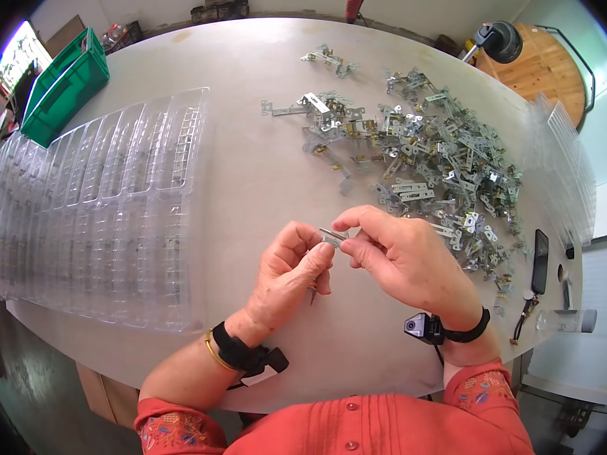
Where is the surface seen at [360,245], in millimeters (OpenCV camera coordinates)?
(57, 18, 229)

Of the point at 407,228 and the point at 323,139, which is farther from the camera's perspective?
the point at 323,139

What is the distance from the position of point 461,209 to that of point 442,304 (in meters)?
0.251

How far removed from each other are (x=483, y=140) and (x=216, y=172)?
0.524m

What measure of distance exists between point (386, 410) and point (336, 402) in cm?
6.4

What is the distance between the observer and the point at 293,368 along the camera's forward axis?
0.290 meters

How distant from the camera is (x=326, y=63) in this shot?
409 mm

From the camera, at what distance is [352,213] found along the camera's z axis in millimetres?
225

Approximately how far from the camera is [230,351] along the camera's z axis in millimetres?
240

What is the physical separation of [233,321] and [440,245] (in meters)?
0.242

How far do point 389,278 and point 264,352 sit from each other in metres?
0.190

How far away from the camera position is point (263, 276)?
0.257 m

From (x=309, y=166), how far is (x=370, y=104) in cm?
19.5

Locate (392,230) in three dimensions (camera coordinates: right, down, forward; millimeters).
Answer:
(77, 2, 192)

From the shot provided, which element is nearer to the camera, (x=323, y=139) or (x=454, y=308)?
(x=454, y=308)

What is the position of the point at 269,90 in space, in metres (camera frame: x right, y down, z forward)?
(-0.068, -0.264, 0.393)

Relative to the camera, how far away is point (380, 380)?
30.1cm

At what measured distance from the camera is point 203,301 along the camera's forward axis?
317 millimetres

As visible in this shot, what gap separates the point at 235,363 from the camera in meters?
0.245

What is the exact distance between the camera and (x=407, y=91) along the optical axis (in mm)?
410
